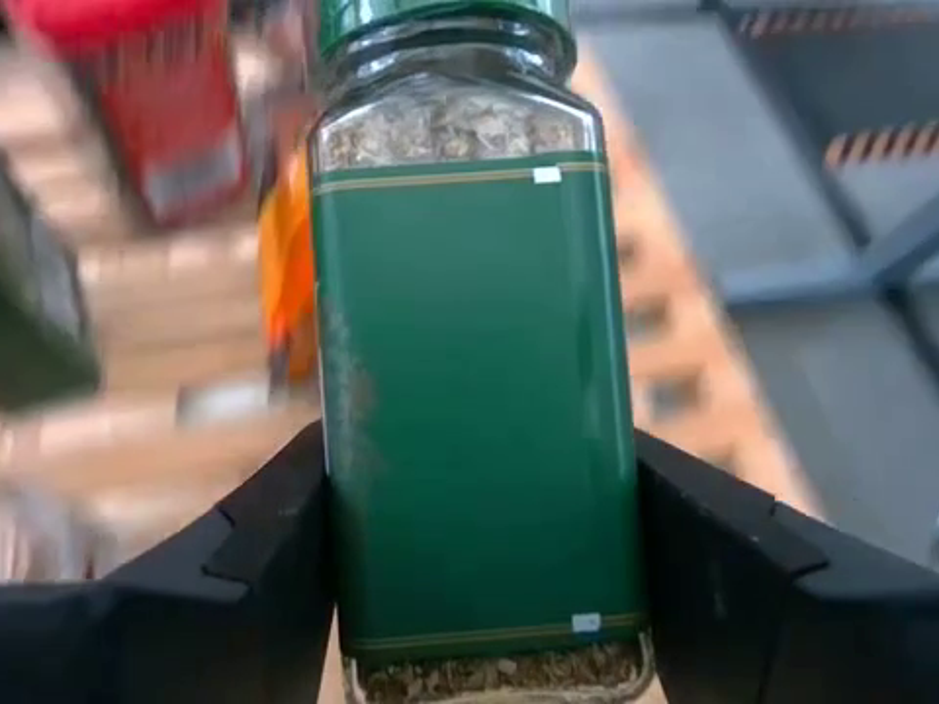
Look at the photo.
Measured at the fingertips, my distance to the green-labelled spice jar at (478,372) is 0.031 meters.
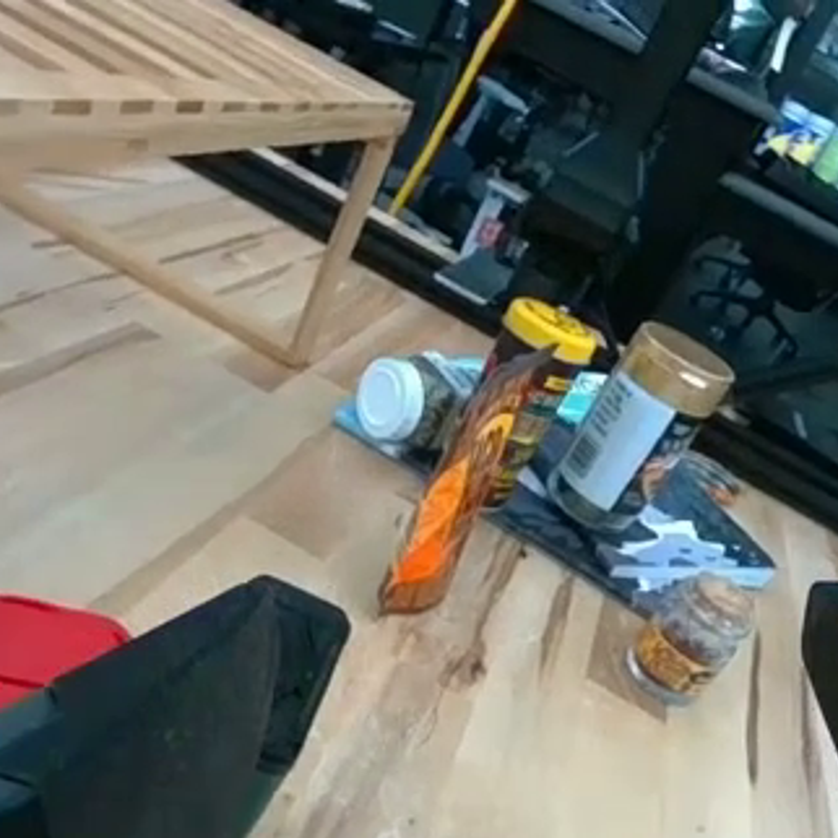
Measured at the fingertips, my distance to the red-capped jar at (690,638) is 0.307 meters.
